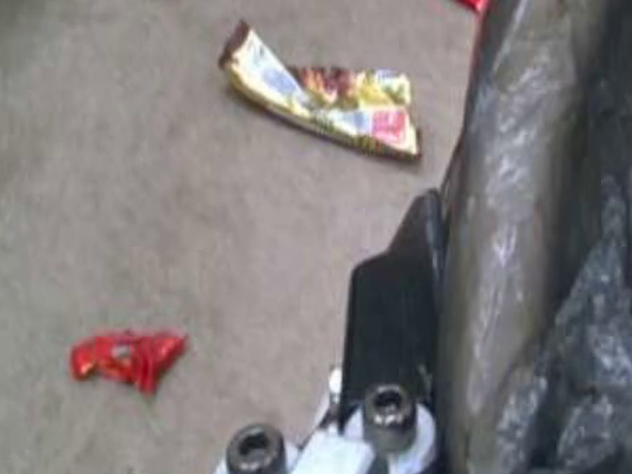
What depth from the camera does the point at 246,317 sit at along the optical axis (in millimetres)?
530

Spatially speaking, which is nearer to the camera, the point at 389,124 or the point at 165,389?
the point at 165,389

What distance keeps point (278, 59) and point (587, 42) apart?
0.605m

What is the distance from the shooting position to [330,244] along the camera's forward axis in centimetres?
57.9

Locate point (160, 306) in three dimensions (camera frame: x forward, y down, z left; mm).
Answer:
(528, 39, 113)

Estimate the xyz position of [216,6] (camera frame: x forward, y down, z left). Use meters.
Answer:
(0.745, -0.183, 0.103)

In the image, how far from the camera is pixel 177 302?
53.1cm

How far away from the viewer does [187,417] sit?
1.580 feet

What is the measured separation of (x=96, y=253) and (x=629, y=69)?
478mm

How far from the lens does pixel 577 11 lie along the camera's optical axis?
12.1cm

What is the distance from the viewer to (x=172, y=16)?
72.6 cm

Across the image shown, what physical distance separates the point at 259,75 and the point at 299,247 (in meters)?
0.157

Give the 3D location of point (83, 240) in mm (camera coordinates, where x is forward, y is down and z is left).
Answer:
(550, 3, 176)

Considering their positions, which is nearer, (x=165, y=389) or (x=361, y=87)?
(x=165, y=389)

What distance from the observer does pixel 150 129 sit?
0.629 m

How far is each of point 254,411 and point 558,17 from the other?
0.399 metres

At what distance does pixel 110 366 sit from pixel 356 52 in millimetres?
367

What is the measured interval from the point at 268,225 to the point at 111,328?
0.458 feet

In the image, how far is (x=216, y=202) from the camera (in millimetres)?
591

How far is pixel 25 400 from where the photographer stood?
0.470 m
